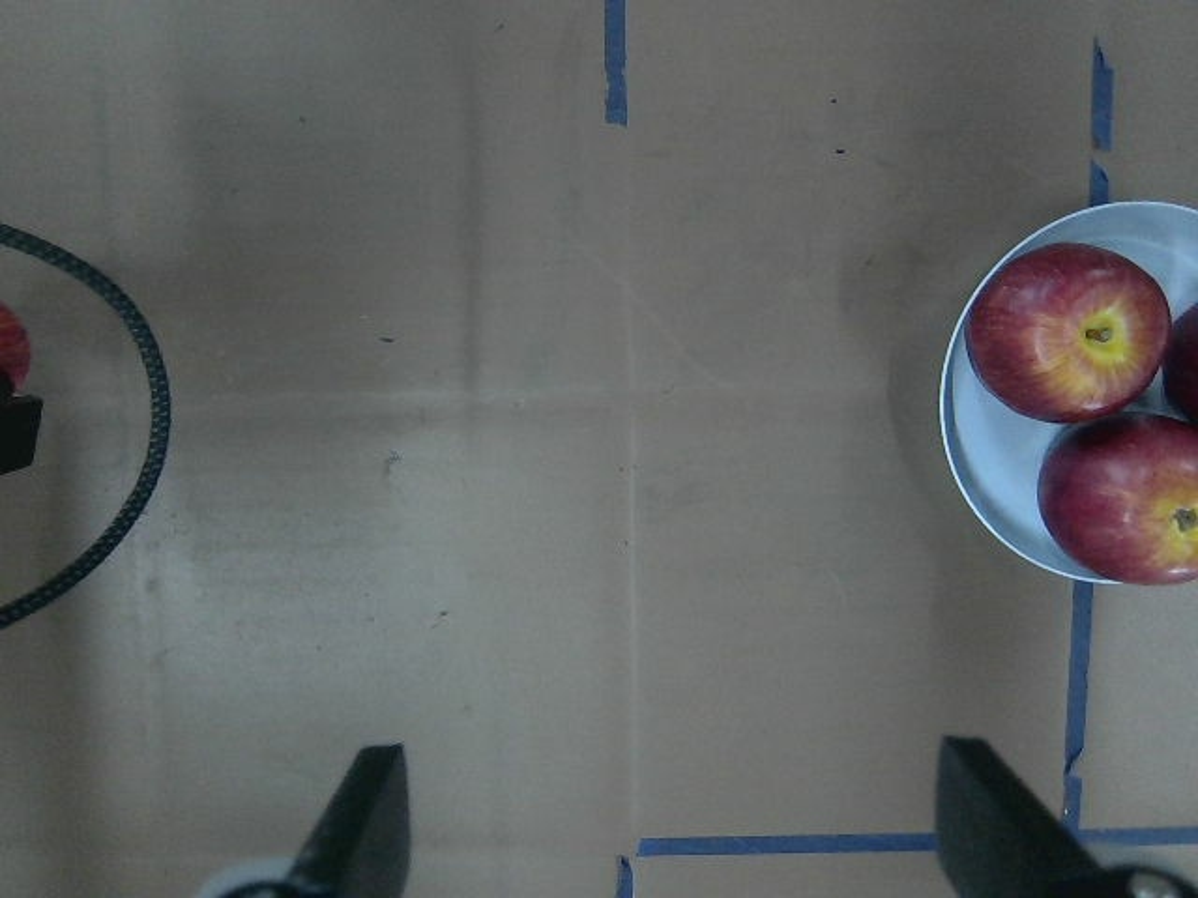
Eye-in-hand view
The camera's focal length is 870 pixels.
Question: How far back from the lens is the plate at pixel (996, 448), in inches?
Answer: Approximately 17 inches.

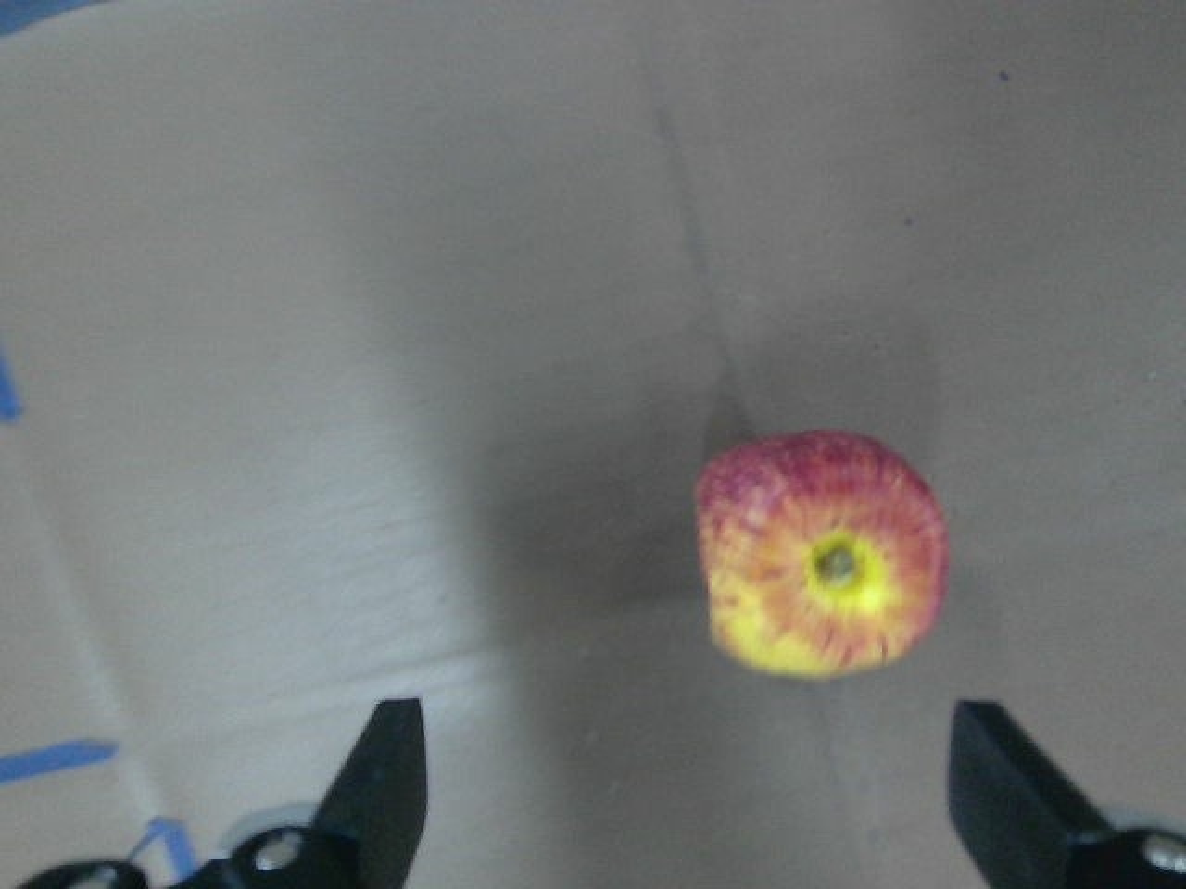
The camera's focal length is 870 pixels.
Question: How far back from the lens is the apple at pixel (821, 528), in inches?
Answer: Approximately 9 inches.

